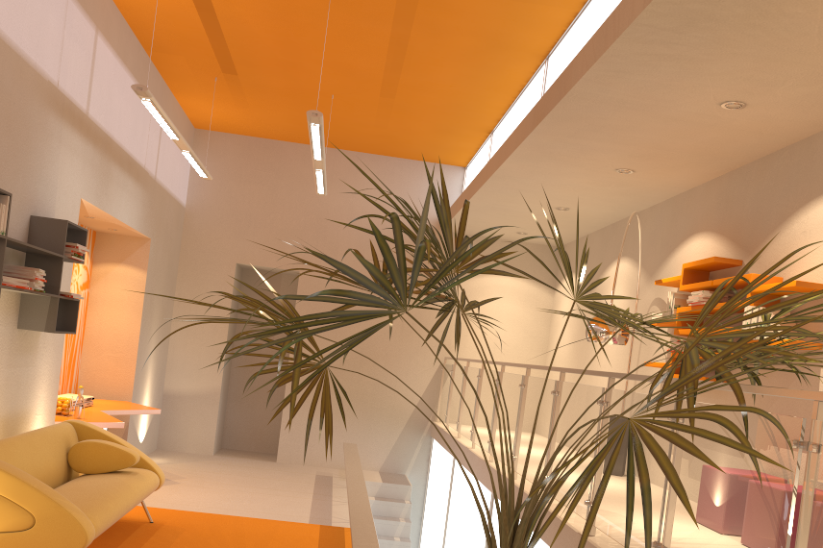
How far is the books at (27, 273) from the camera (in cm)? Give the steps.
Edges: (3, 270), (45, 275)
True size ≈ 27.3 cm
Size in the image = √((45 − 3)² + (275 − 270)²) = 42 px
Focal length ≈ 850 px
Distance = focal length × true size / size in the image = 850 × 27.3 / 42 = 552.5 cm
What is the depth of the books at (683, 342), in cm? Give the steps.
Edges: (670, 342), (700, 342)
True size ≈ 23.8 cm
Size in the image = 700 − 670 = 30 px
Distance = focal length × true size / size in the image = 850 × 23.8 / 30 = 674.3 cm
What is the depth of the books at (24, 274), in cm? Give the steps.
Edges: (3, 274), (44, 274)
True size ≈ 26.5 cm
Size in the image = 44 − 3 = 41 px
Distance = focal length × true size / size in the image = 850 × 26.5 / 41 = 549.4 cm
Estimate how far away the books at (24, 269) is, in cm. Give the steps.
Edges: (3, 269), (45, 272)
True size ≈ 27.1 cm
Size in the image = √((45 − 3)² + (272 − 269)²) = 42 px
Distance = focal length × true size / size in the image = 850 × 27.1 / 42 = 548.5 cm
